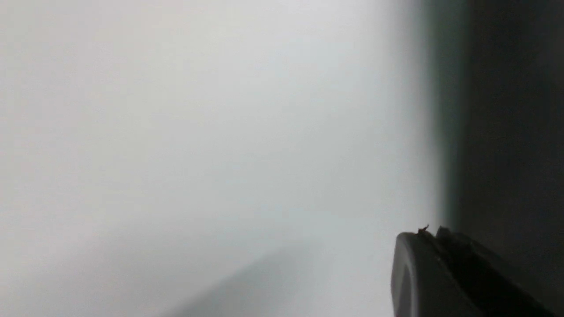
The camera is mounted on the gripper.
The camera is separated from pixel [286, 211] by 0.201 m.
The real-world distance between pixel [129, 35] and the white desktop at [198, 145] is approximately 0.056 m.
Pixel [483, 159] has a depth from the camera of 0.230 m.
The z-distance from the camera to pixel [52, 167] is 0.172 m.
Looking through the camera, pixel [440, 272] is about 0.093 m away.
A string stretched from pixel [483, 159] to pixel [143, 292] would measure 0.196 m.
